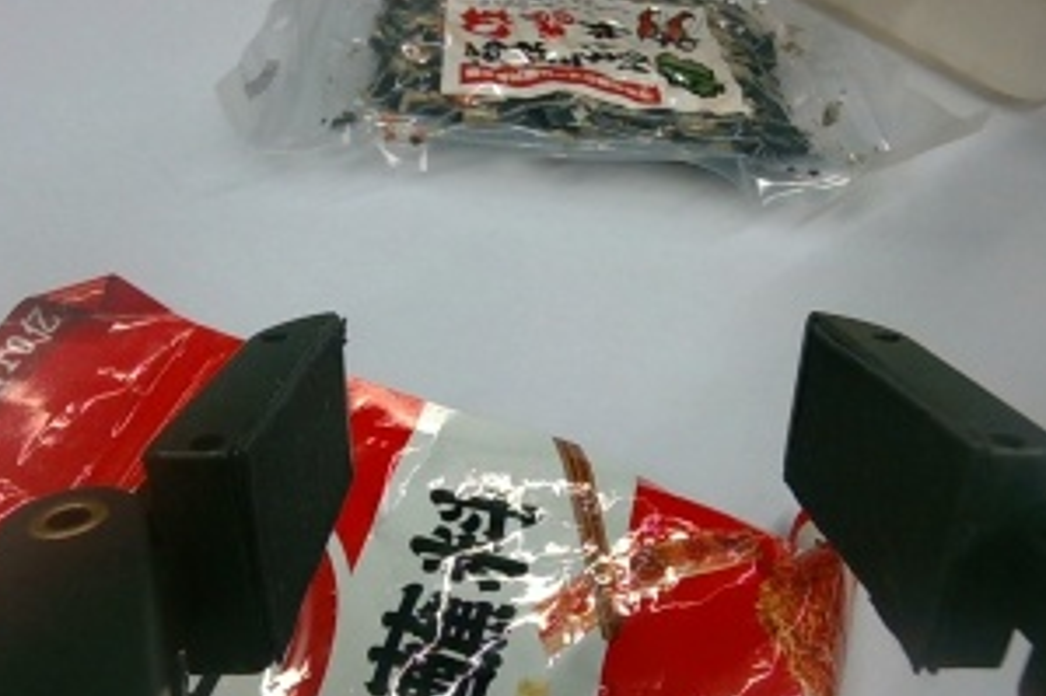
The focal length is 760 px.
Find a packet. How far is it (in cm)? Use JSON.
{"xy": [708, 78], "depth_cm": 30.6}
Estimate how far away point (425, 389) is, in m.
0.208
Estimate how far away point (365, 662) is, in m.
0.154
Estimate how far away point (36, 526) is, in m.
0.073
